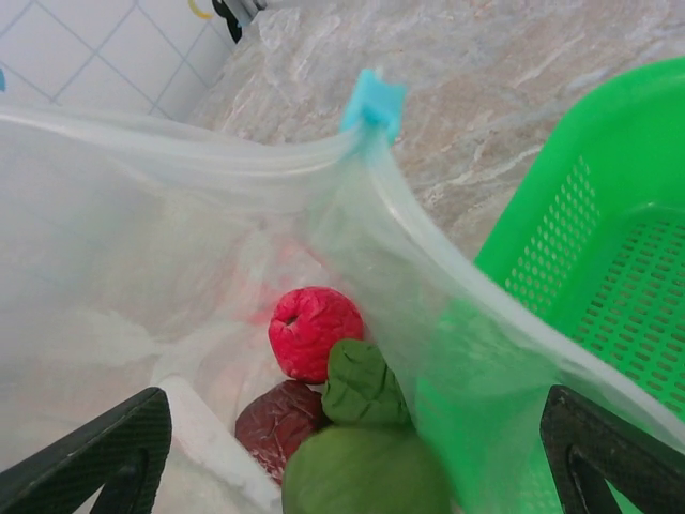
Guess how far pixel (143, 315) is from the lens. About 16.9 inches.
Guess how far pixel (456, 60) is from the lens. About 17.0 inches.
Guess how far pixel (20, 35) is from the lens. About 19.0 inches.
Guess how far pixel (308, 120) is from the lens. About 19.4 inches.
Guess how far pixel (258, 349) is from the lens. About 14.5 inches.
